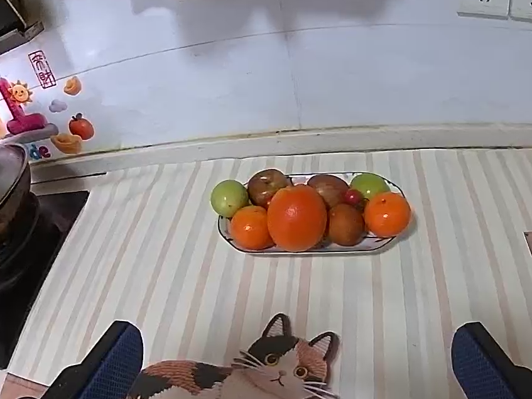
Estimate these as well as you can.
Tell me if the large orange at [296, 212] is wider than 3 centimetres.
Yes

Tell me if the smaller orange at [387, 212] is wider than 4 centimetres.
Yes

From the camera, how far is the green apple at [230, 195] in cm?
Approximately 54.8 centimetres

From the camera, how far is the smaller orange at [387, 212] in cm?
Approximately 49.4 centimetres

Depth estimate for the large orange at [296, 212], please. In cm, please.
Approximately 48.4 centimetres

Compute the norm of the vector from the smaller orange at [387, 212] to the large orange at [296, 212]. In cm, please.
Approximately 11.8 centimetres

